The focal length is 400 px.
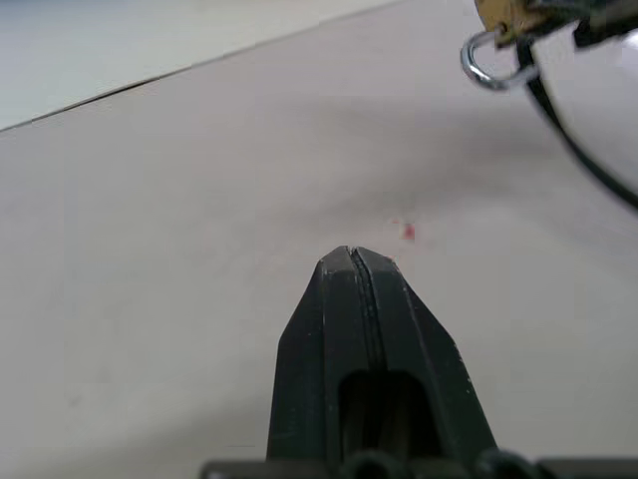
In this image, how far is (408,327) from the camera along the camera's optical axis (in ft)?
0.213

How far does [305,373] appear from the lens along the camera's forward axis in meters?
0.061

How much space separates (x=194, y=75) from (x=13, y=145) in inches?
5.12

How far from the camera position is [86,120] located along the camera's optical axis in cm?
24.2

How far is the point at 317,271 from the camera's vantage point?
0.081m

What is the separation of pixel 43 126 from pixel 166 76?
9.4 cm

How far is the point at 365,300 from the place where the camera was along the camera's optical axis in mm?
70

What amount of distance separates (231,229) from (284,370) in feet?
0.486

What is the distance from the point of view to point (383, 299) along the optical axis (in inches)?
2.75

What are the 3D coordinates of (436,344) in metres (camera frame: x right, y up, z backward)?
(0.019, -0.018, -0.065)

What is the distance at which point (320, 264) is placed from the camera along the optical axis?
0.274ft

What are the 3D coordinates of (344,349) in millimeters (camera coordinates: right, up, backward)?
(4, -17, -61)

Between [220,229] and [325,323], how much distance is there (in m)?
0.147

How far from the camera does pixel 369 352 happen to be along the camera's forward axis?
0.061 metres

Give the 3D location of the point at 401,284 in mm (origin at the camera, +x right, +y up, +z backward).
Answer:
(15, -9, -74)

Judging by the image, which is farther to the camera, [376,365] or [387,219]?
[387,219]

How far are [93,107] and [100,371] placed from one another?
0.183 m

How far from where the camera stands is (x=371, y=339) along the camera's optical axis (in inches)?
2.47
